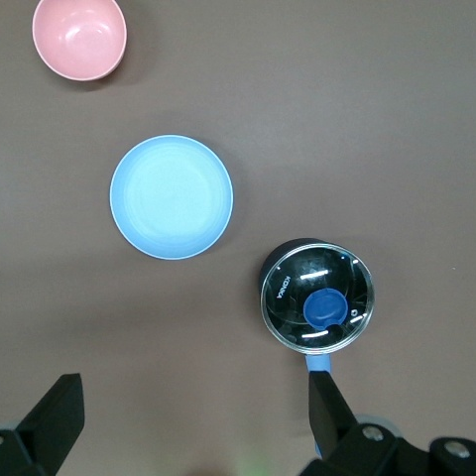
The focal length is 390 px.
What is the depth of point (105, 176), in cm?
63.9
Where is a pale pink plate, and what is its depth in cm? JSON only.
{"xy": [78, 35], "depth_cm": 58.9}
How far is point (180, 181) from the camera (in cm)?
63.5
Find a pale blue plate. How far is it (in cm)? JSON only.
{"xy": [172, 187], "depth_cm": 63.6}
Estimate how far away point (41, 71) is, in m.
0.615
